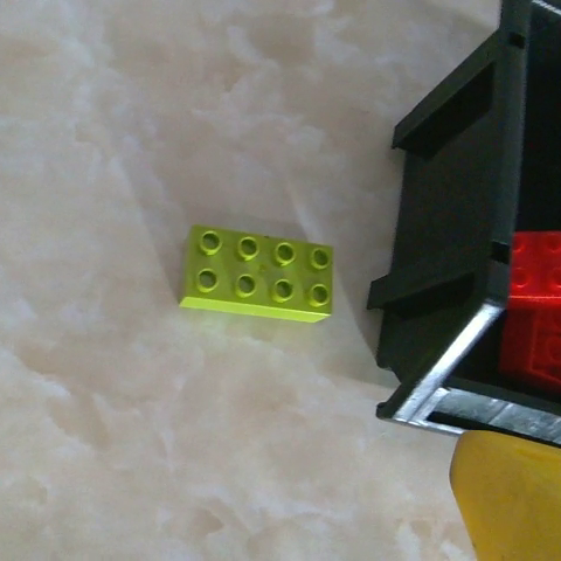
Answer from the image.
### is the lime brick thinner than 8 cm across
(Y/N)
Y

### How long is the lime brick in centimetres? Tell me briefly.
The estimated length of the lime brick is 6.4 cm.

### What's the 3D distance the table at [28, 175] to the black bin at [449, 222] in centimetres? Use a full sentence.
The actual distance between the table and the black bin is close to 17.9 cm.

